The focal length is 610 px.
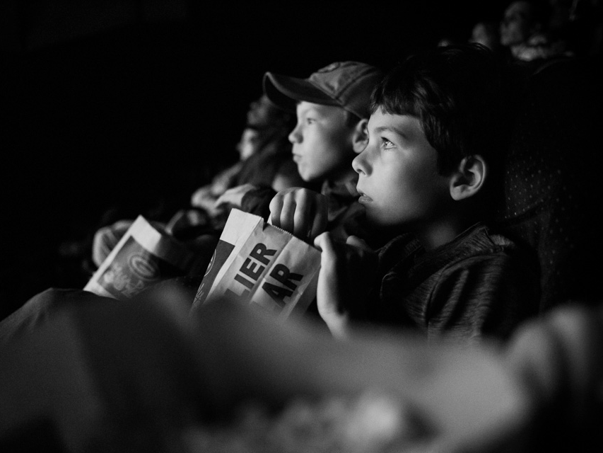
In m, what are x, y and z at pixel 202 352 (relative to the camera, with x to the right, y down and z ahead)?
(-0.05, 0.06, 0.31)

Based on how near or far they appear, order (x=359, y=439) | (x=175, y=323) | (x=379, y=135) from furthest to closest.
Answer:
(x=379, y=135) → (x=175, y=323) → (x=359, y=439)

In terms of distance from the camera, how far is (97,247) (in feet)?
3.59

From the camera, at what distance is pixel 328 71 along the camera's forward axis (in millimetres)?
1141

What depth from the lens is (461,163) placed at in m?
0.73

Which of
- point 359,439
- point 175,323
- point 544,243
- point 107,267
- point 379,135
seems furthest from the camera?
point 107,267

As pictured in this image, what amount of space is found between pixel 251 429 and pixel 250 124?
1589 millimetres

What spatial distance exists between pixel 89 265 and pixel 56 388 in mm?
1096

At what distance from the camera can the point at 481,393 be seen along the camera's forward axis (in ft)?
0.84

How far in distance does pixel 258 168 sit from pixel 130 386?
1.12 meters

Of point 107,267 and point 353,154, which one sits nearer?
point 107,267

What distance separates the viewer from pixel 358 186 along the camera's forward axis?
756 mm

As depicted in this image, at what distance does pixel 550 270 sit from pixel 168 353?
42 cm

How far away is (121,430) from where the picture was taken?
297 mm

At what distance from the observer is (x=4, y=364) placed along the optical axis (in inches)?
13.4

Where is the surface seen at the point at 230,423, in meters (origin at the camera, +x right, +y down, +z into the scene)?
(-0.04, 0.10, 0.30)

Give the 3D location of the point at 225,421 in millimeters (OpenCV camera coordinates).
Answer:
(-38, 98, 304)

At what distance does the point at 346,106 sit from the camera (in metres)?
1.05

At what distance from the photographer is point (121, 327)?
0.32 meters

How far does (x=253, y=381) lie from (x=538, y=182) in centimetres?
44

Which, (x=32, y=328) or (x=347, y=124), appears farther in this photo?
(x=347, y=124)

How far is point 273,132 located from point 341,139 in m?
0.50

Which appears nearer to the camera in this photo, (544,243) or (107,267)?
(544,243)
